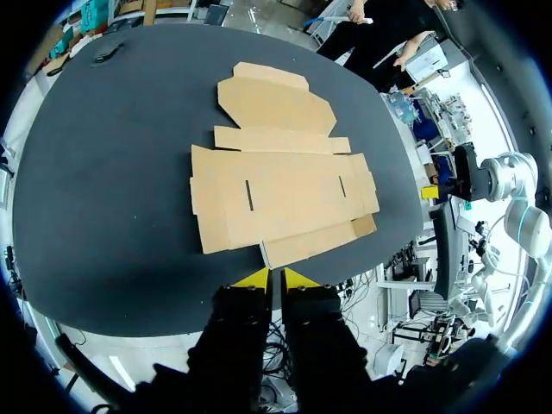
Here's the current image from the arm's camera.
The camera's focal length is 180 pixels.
What's the depth to point (390, 264)?
[1] 2823 mm
[2] 731 mm
[3] 1436 mm
3
What's the depth to point (426, 172)?
[1] 2894 mm
[2] 4984 mm
[3] 8583 mm
[4] 14780 mm
1
What's the depth to point (381, 241)?
[1] 147 mm
[2] 92 mm
[3] 373 mm
[4] 234 mm
3
What's the depth to point (374, 316)?
[1] 834 mm
[2] 1334 mm
2
